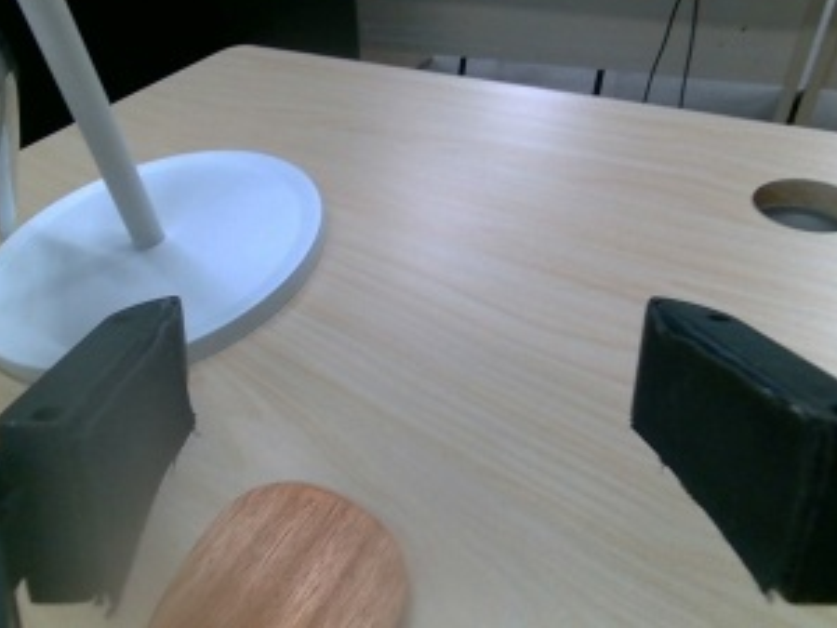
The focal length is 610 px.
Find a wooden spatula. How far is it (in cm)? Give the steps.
Location: (291, 565)
Opposite edges: (188, 555), (400, 555)
Apparent span = 400 - 188 = 212 px
Actual span ≈ 7.3 cm
Depth = focal length * actual span / apparent span = 610 * 7.3 / 212 = 21.0 cm
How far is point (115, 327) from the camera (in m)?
0.087
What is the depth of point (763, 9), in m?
1.151
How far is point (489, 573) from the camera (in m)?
0.197
